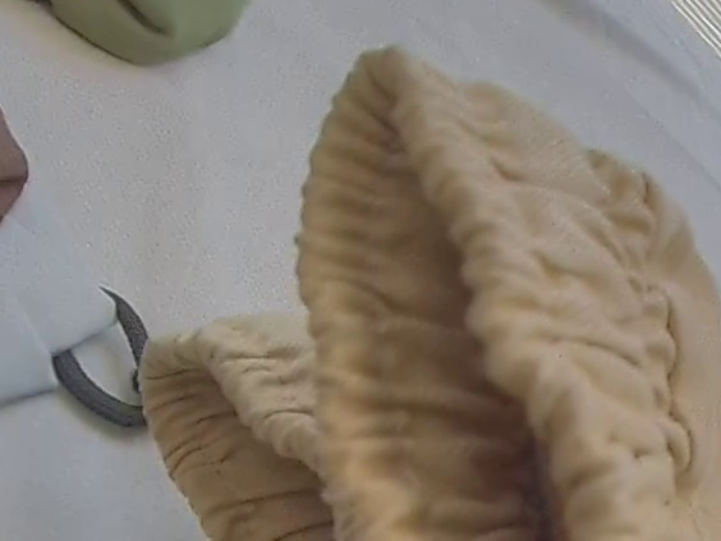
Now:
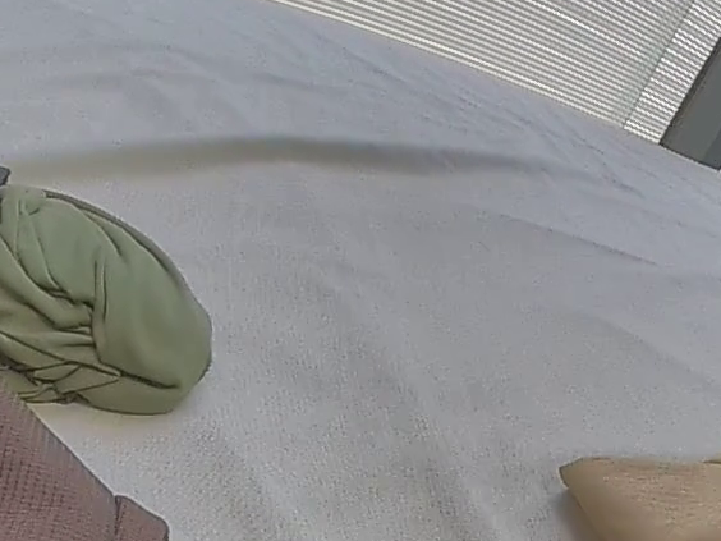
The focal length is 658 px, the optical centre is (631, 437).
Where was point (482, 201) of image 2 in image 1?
[622, 83]
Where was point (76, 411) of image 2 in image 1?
[29, 10]
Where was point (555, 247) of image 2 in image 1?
[677, 165]
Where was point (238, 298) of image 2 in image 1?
[308, 6]
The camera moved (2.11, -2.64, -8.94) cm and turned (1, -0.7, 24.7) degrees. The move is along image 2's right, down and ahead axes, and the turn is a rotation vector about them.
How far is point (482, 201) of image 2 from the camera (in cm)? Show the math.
Match in image 1: (622, 83)
Lens distortion: too large to triangulate
Estimated depth ≈ 56.9 cm
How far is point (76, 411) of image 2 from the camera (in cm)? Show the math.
Match in image 1: (29, 10)
Lens distortion: too large to triangulate
Estimated depth ≈ 21.8 cm
